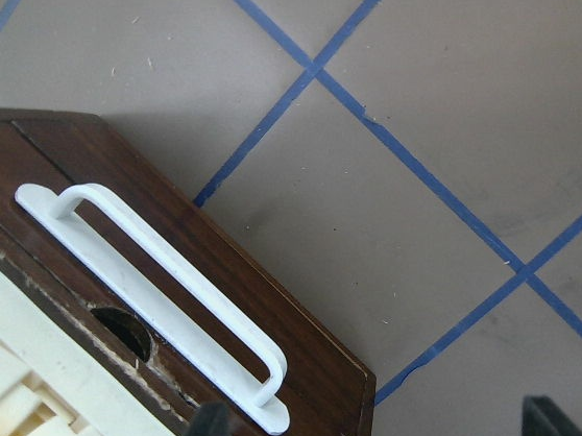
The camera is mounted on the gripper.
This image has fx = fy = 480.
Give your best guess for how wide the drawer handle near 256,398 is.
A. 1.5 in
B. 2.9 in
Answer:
A
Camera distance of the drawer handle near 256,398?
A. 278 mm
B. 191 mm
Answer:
A
